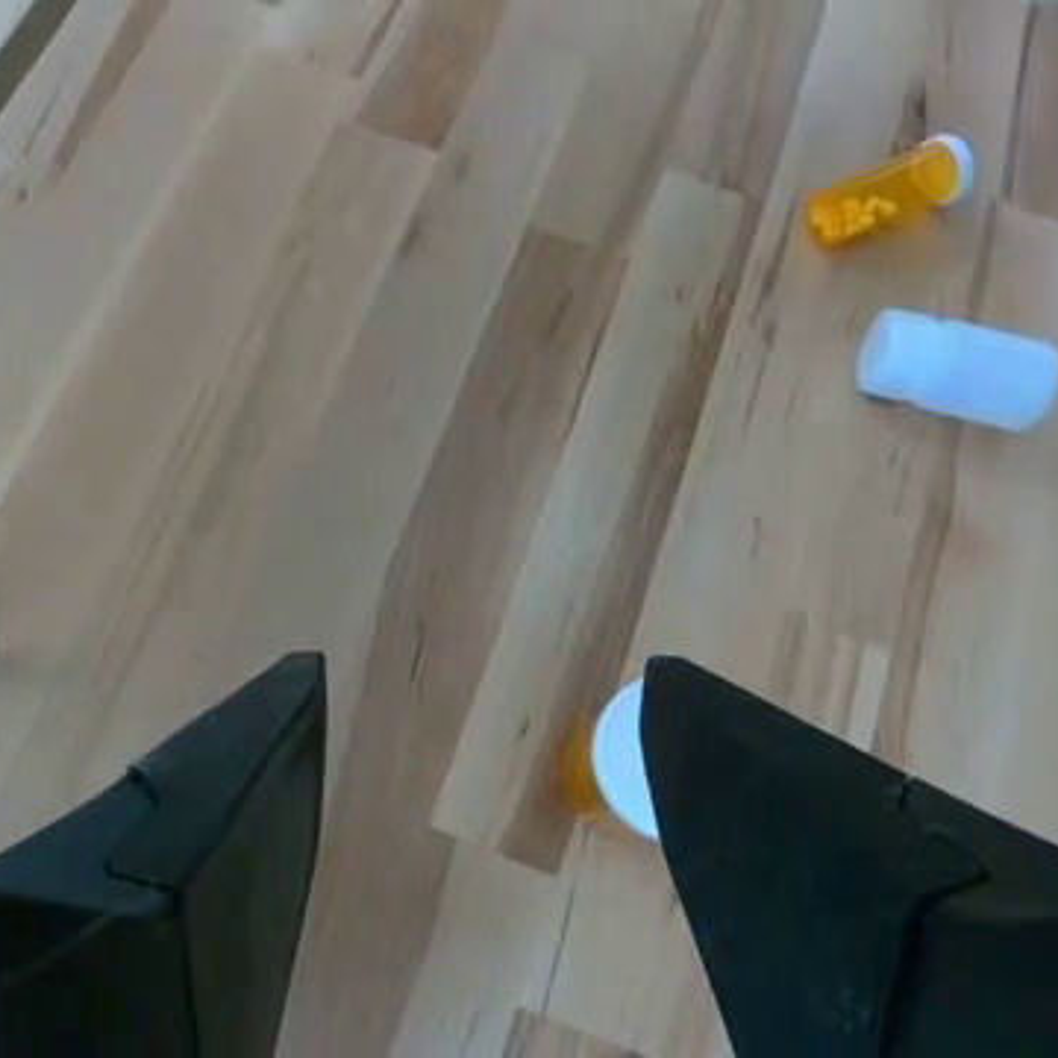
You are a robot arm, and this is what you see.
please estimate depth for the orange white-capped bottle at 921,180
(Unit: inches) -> I'd say 15.0 inches.
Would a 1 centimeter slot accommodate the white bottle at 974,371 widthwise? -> no
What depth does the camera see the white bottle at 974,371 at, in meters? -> Depth: 0.341 meters.
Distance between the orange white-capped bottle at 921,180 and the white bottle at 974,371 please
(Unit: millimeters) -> Just about 93 millimeters.
